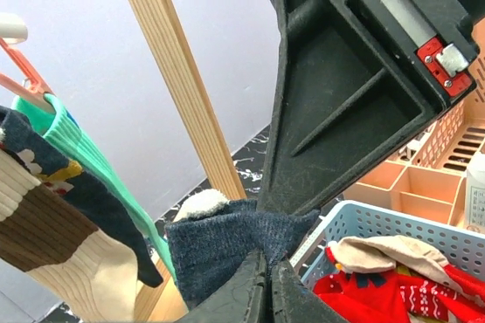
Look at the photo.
Within the frame, could more equal-width items be lined up side by side to the right of the orange clip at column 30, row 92 than to its left?
(1) yes
(2) no
(1)
With columns numbered from the left edge, is the column shift that would bring the orange clip to the centre negative or positive?
(1) positive
(2) negative
(1)
